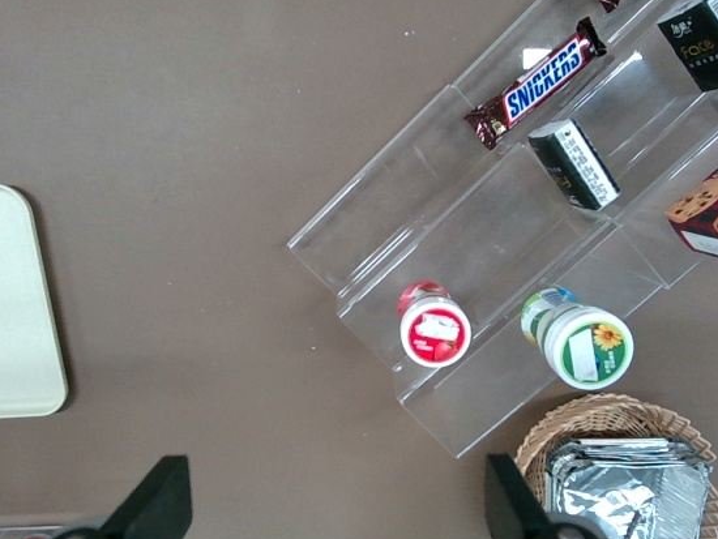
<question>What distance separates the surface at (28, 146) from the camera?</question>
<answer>Looks like 53.8 cm.</answer>
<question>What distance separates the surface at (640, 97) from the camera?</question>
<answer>Looks like 51.2 cm.</answer>
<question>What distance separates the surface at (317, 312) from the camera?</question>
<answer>Looks like 56.8 cm.</answer>
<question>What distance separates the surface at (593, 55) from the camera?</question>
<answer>Looks like 46.7 cm.</answer>
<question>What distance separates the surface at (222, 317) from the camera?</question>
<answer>Looks like 57.1 cm.</answer>
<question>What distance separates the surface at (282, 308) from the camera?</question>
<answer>Looks like 56.8 cm.</answer>
